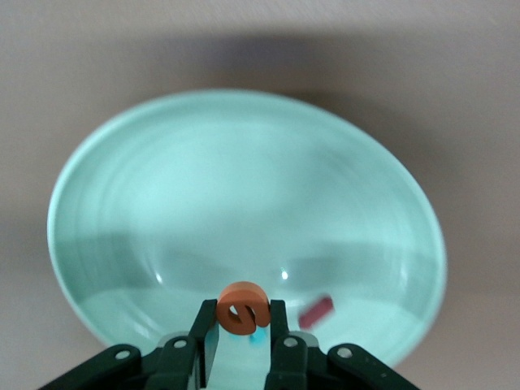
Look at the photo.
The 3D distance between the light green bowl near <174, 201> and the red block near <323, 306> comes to 10.6 centimeters.
